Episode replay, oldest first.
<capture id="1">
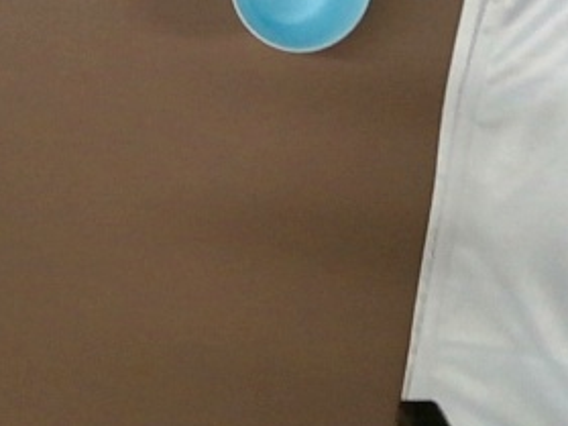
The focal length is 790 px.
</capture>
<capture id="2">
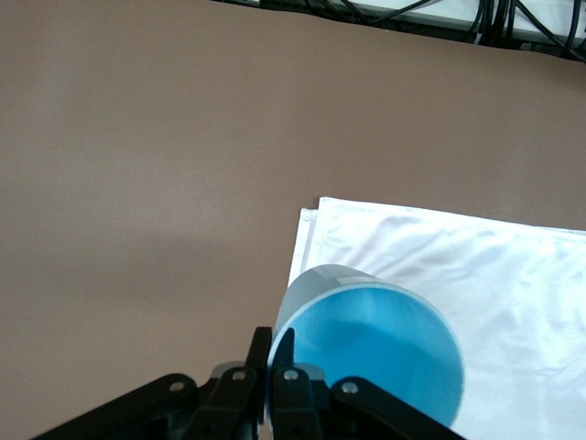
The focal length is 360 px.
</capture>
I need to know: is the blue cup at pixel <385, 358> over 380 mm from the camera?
no

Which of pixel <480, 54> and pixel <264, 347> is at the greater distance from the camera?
pixel <480, 54>

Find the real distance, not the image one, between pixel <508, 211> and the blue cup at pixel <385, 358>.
281 mm

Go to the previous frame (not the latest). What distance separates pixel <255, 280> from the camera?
549 mm

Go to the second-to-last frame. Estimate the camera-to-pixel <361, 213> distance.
541 mm

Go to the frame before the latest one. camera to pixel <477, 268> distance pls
555 mm

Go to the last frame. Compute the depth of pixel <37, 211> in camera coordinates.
376 mm

